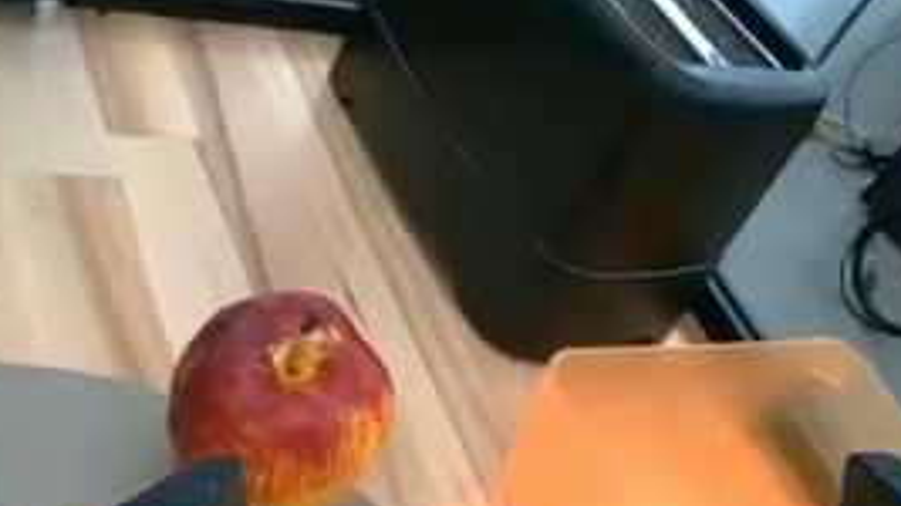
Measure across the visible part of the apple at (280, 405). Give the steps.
Actual span ≈ 7.2 cm
Opposite edges: (200, 329), (359, 480)
Span in the image = √((359 − 200)² + (480 − 329)²) = 219 px
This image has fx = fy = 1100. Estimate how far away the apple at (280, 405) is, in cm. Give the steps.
Depth = focal length × actual span / span in the image = 1100 × 7.2 / 219 = 36.2 cm
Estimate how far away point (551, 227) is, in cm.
48.1
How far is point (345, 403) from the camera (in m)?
0.352
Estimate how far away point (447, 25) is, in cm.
52.3
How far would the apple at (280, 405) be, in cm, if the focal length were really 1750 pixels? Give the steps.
Depth = focal length × actual span / span in the image = 1750 × 7.2 / 219 = 57.5 cm
